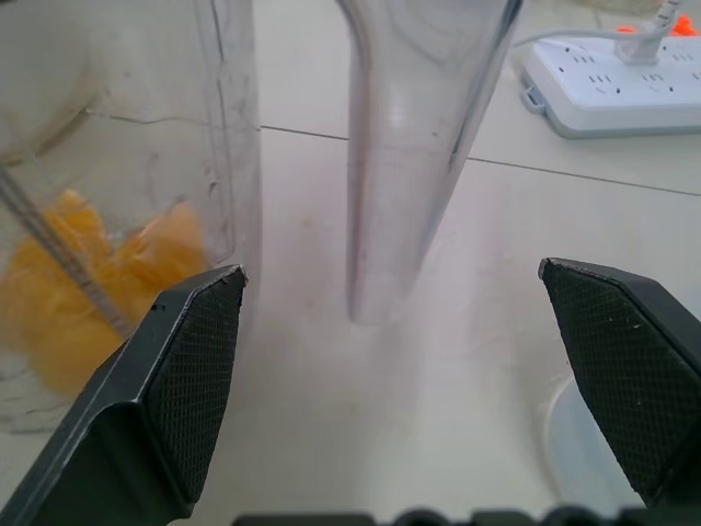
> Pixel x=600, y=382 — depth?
0.077 m.
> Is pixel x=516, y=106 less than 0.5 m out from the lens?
Yes.
